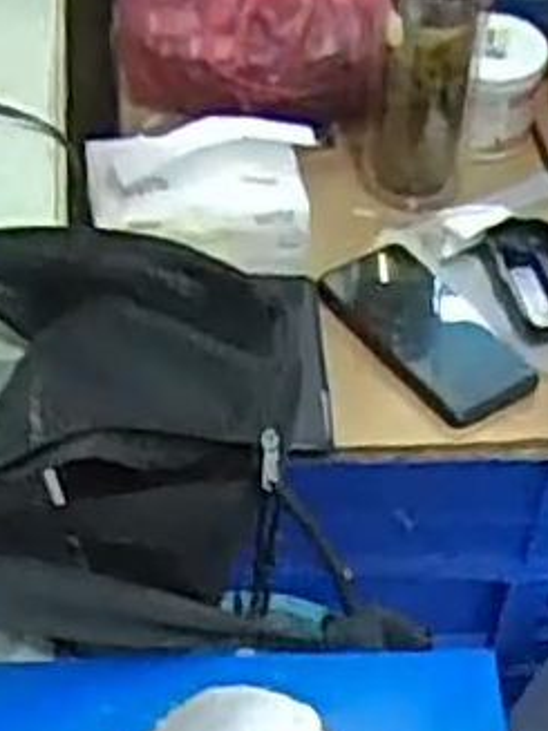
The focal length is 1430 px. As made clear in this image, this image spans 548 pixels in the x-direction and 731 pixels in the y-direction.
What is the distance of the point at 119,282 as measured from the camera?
59.4cm

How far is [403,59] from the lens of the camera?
1.04 meters

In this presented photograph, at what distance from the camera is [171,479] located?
505 mm

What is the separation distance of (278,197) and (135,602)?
584 millimetres

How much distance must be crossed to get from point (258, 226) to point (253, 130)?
6.3 centimetres

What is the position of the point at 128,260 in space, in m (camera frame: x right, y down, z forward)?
(-0.059, -0.042, 0.598)

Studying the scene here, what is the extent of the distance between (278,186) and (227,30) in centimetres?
17.8

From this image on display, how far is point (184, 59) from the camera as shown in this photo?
3.667 feet

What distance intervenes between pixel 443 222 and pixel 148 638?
64.7 cm

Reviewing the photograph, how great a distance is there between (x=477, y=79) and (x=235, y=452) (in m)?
0.66

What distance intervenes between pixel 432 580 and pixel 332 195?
0.31 m

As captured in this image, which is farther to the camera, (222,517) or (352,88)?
(352,88)

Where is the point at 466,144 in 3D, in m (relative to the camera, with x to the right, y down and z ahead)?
(0.149, -0.169, 1.130)

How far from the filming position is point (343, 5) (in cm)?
112.0

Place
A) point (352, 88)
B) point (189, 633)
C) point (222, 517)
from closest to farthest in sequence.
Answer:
point (189, 633) < point (222, 517) < point (352, 88)

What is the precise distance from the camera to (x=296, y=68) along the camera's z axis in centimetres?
111.5

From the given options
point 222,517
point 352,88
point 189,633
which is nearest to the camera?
point 189,633

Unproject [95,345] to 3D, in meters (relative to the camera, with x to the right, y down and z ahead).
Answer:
(-0.068, -0.007, 0.557)

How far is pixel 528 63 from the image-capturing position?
3.702ft

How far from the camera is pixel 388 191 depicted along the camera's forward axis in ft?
3.70

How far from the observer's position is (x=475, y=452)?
36.82 inches
